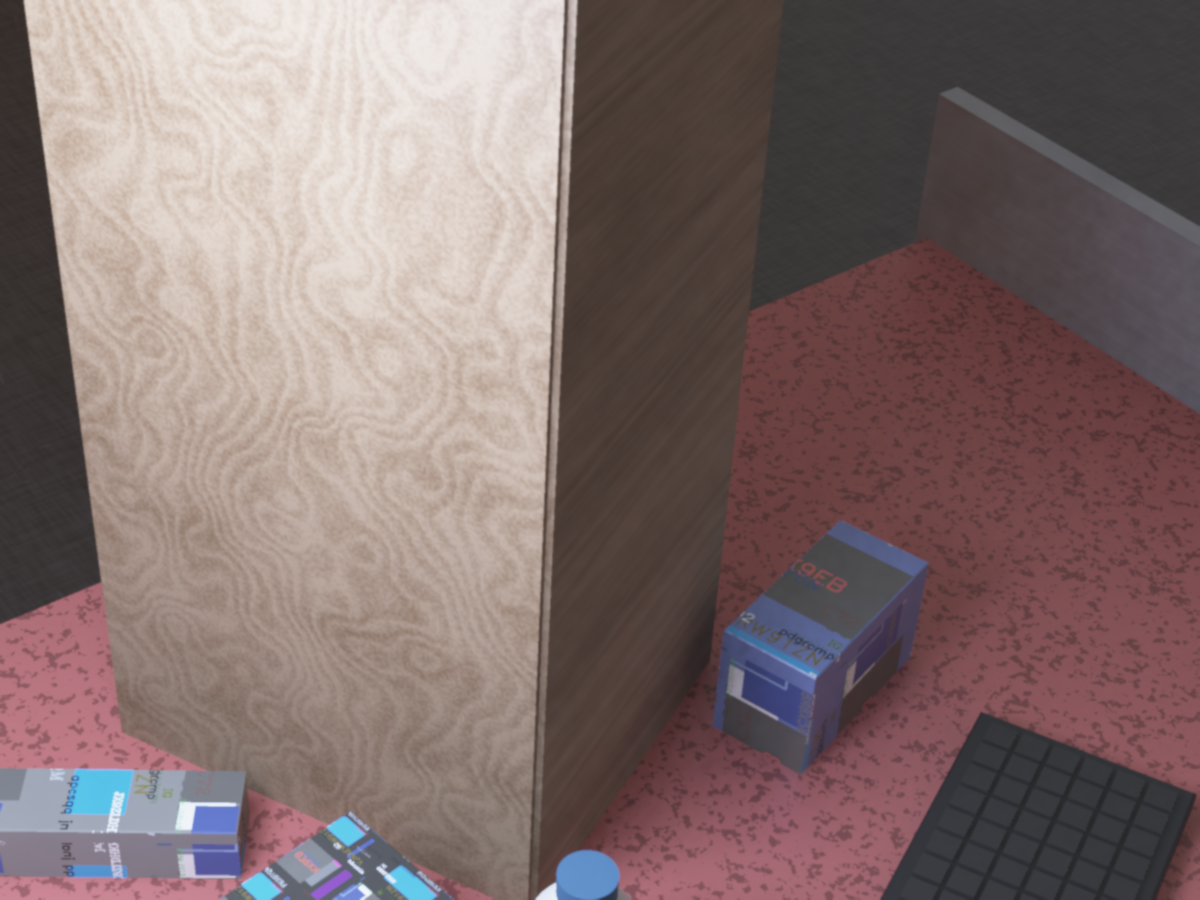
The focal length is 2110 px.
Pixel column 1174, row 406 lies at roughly 151 centimeters from the camera.
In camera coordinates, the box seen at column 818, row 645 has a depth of 118 centimeters.
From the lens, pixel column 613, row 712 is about 113 centimeters away.
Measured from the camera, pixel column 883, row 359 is 154 centimeters away.
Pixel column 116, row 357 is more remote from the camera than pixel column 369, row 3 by 19 centimeters.
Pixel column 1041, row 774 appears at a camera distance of 120 centimeters.
